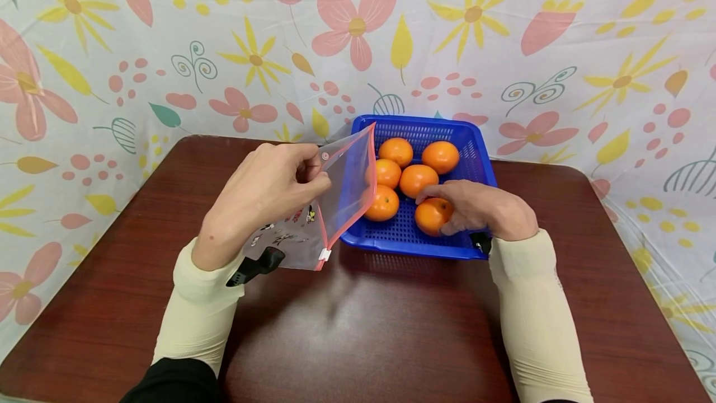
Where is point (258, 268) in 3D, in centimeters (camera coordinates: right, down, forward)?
(-10.3, 8.5, 30.7)

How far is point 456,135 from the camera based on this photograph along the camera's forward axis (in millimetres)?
583

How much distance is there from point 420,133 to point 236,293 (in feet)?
1.651

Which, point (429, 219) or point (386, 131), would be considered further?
point (386, 131)

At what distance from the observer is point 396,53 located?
1.516 feet

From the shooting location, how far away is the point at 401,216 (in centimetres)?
53.6

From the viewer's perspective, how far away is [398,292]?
1.481ft

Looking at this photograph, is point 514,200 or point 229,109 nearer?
point 514,200

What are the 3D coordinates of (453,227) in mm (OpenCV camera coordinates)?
(160, 44, 405)

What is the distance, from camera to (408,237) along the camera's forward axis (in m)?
0.512

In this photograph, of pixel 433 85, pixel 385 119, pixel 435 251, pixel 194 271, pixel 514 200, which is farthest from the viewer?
pixel 385 119

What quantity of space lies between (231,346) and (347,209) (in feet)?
0.940

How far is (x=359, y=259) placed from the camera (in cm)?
49.2

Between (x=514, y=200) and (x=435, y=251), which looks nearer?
(x=514, y=200)

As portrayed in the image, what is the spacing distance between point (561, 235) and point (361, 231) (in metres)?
0.387

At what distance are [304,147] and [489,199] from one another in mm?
245

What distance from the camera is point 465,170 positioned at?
1.805ft

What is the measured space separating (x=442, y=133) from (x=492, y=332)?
434mm

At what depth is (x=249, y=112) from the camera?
60.7cm

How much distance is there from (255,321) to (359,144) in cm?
35.3

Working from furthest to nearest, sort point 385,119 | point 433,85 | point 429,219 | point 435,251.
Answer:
point 385,119 > point 433,85 > point 429,219 > point 435,251

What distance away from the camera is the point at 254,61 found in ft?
1.594

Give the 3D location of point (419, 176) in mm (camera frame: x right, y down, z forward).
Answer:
(141, -56, 526)
